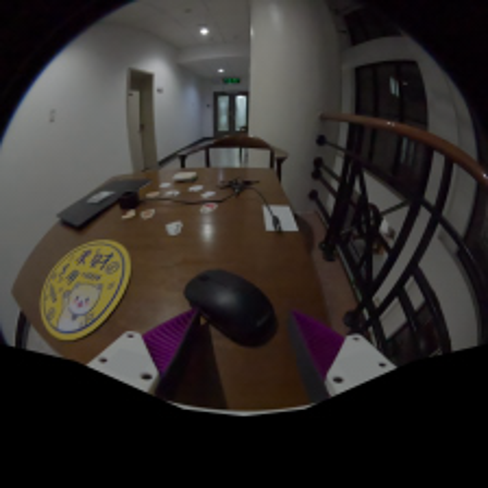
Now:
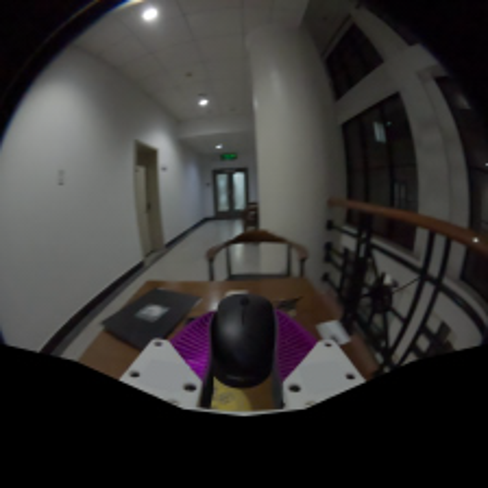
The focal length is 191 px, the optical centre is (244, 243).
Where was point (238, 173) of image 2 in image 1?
[241, 95]
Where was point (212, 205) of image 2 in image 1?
[211, 125]
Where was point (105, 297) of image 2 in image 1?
hidden
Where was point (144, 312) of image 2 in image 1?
[95, 197]
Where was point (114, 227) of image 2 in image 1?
[104, 148]
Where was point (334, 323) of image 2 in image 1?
[283, 209]
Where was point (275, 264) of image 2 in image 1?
hidden
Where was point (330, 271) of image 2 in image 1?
[318, 189]
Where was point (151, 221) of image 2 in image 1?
[144, 139]
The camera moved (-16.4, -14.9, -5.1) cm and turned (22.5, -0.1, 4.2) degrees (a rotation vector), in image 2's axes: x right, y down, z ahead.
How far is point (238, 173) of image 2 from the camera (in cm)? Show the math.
In image 1: (241, 95)
Lens distortion: too large to triangulate
Estimated depth ≈ 651.3 cm
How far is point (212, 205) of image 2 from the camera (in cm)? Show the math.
In image 1: (211, 125)
Lens distortion: too large to triangulate
Estimated depth ≈ 684.6 cm
